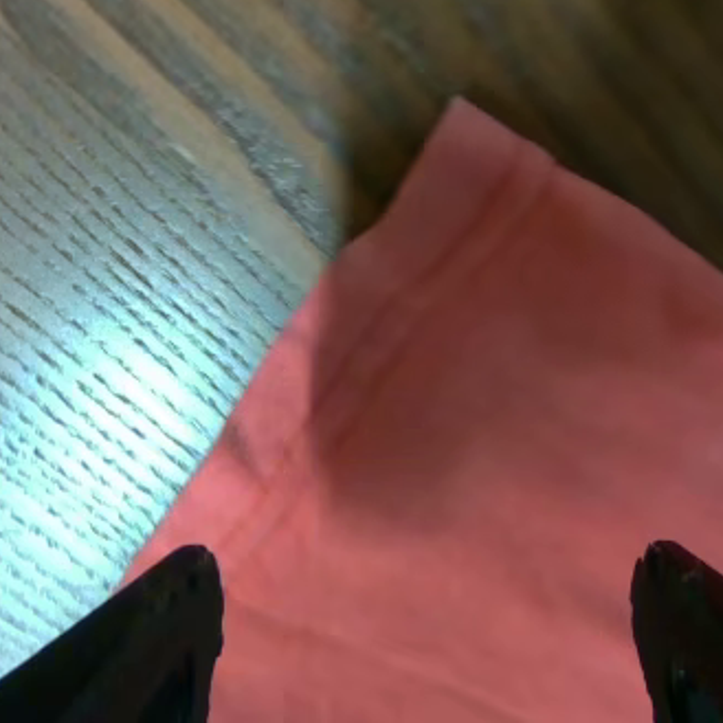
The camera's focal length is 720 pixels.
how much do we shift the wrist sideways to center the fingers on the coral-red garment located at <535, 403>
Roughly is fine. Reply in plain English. The left/right displacement of the coral-red garment located at <535, 403> relative to the tool tip is 2 centimeters right.
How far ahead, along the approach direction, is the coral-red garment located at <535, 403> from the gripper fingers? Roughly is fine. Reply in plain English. The approach-axis offset between the TCP and the coral-red garment located at <535, 403> is 4 centimeters.
